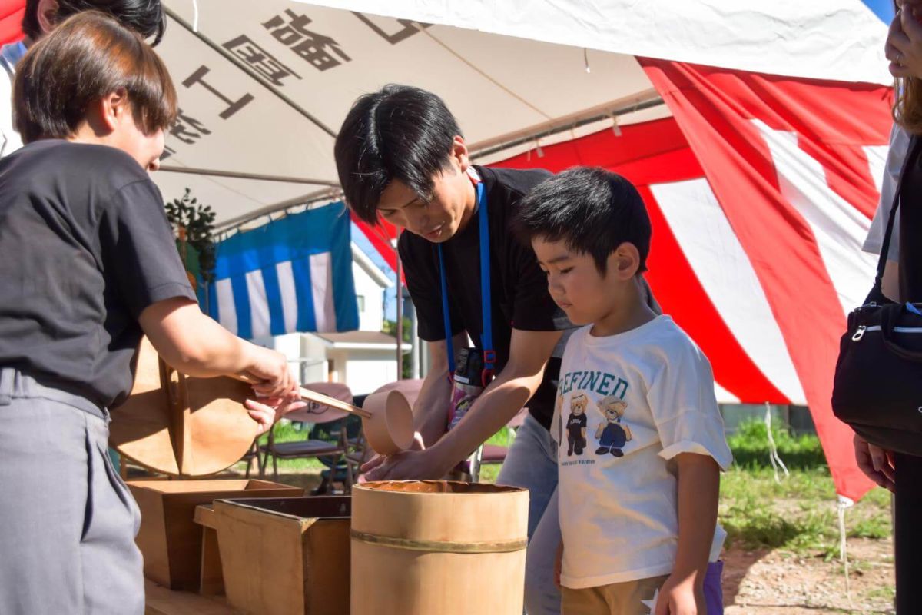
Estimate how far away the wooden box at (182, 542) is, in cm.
182.5
